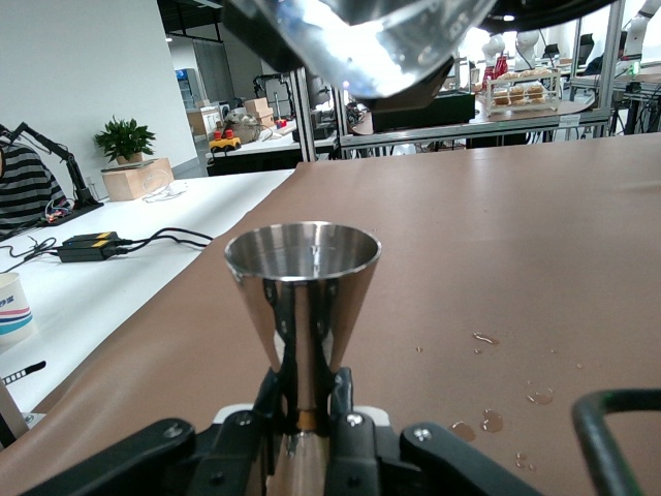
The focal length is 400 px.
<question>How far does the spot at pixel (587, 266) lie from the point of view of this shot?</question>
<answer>0.529 metres</answer>
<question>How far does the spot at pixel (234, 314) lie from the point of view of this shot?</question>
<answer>0.532 metres</answer>
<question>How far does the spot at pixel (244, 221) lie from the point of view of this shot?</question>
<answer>0.908 metres</answer>
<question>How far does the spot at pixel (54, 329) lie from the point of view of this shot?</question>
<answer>0.569 metres</answer>
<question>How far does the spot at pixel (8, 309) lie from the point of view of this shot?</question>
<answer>0.542 metres</answer>
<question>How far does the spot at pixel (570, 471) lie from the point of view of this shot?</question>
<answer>0.275 metres</answer>
